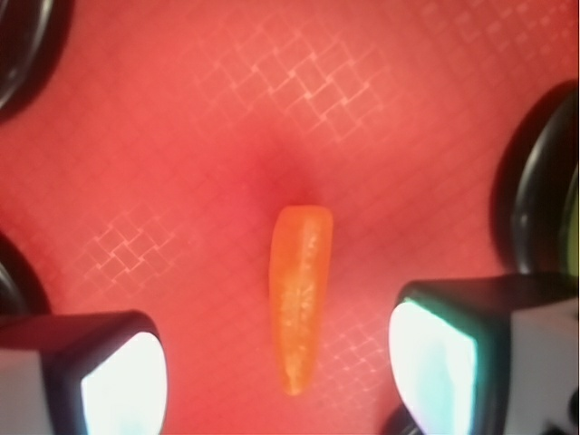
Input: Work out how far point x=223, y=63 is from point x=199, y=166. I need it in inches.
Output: I get 1.3 inches.
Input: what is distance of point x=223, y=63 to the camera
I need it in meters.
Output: Looks like 0.092 meters.
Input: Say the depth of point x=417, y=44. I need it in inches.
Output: Around 3.5 inches.
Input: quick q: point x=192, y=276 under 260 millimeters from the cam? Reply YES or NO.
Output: YES.
